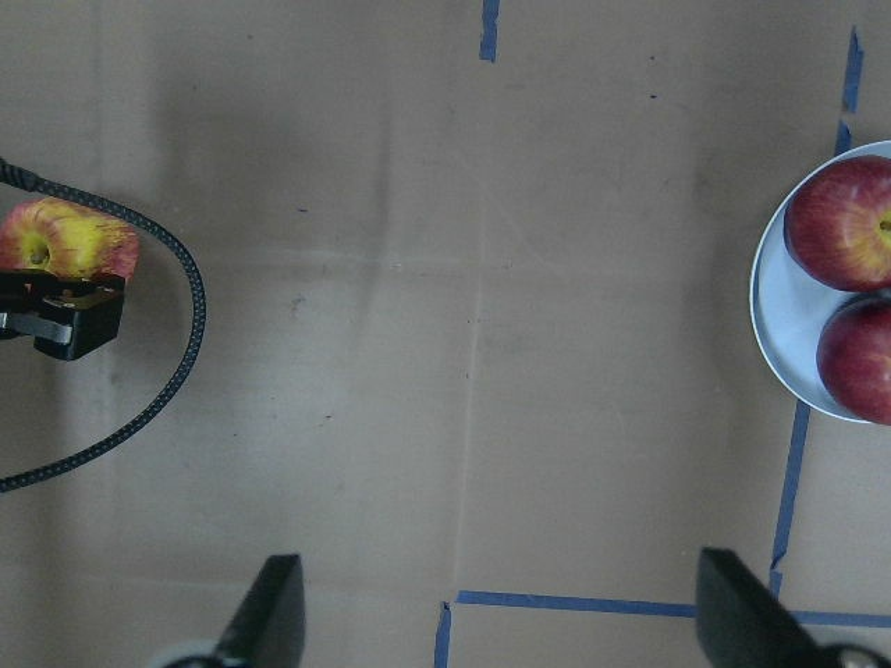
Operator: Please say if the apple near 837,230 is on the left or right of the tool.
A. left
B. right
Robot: B
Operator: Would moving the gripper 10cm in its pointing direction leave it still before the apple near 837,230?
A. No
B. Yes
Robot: B
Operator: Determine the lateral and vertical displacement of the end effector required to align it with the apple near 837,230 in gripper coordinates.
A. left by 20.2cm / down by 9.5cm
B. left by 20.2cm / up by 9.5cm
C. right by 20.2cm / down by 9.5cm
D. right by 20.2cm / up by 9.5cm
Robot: D
